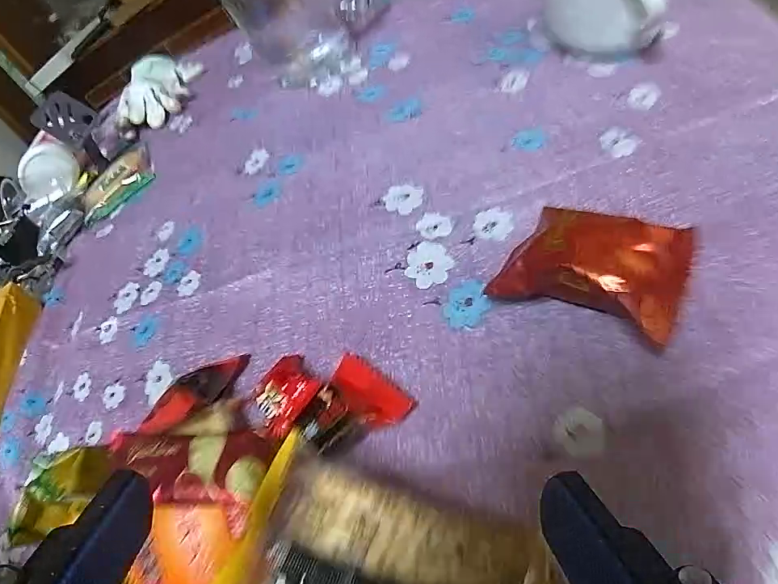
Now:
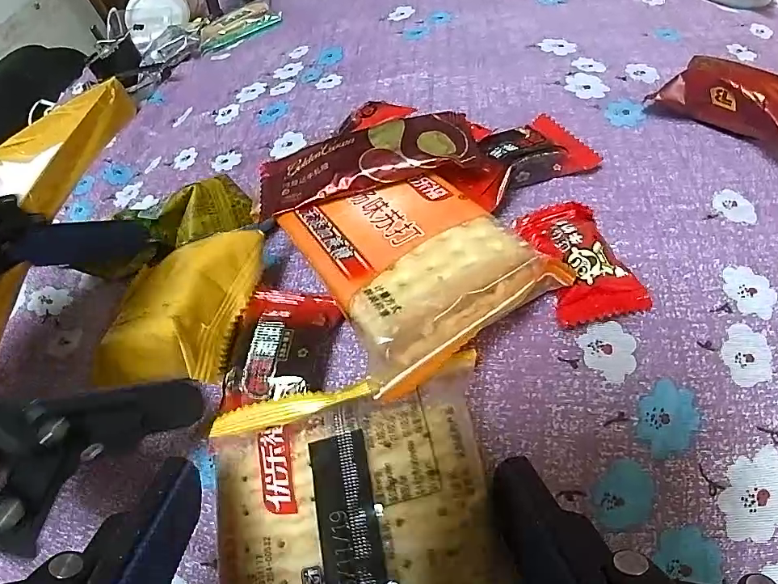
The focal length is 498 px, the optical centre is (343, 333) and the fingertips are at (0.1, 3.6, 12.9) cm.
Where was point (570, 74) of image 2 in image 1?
[412, 247]
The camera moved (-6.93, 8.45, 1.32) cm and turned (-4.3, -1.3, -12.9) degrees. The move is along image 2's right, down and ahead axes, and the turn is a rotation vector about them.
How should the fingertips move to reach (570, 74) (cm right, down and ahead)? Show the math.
In image 1: (412, 247)
Lens distortion: too large to triangulate
Estimated depth ≈ 21.1 cm
Right of the camera ≈ 11.6 cm
Down from the camera ≈ -13.2 cm
Offset = (right, down, depth) − fingertips = (11.6, -13.2, 21.1) − (0.1, 3.6, 12.9) = (11.5, -16.8, 8.2) cm
Is that point where the fingertips would close? no
